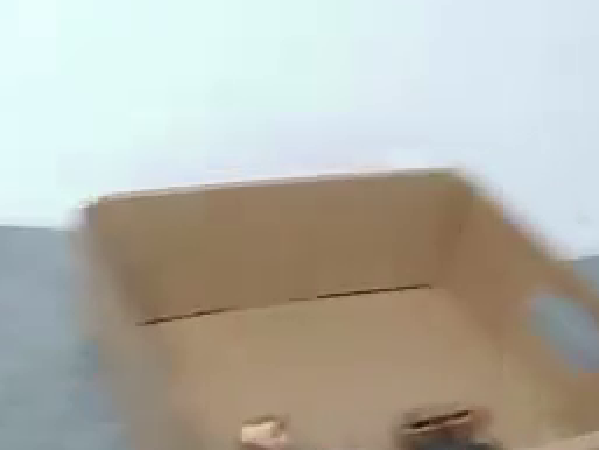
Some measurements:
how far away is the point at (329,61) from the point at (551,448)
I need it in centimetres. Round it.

25

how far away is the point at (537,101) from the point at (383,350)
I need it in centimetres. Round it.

16

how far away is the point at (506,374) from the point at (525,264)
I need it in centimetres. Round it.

5

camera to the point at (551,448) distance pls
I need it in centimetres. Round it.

33

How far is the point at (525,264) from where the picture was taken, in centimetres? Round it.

48

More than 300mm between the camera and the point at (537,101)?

yes

